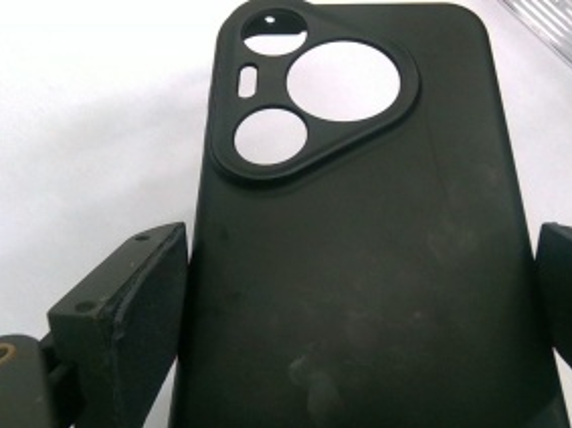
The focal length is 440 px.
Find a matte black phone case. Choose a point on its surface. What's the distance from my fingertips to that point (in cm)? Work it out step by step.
Where the fingertips would meet: pixel (354, 250), depth ≈ 11.2 cm
Matte black phone case: pixel (366, 374), depth ≈ 7.8 cm
Forward = object depth − fingertip depth = 7.8 − 11.2 = -3.4 cm
Right of the fingertips ≈ -0.1 cm
Down from the fingertips ≈ 2.1 cm
Total distance = √(forward² + right² + down²) = √((-3.4)² + (-0.1)² + 2.1²) = 4.0 cm
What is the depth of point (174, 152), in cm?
19.1
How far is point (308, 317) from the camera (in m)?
0.082
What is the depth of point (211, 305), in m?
0.084
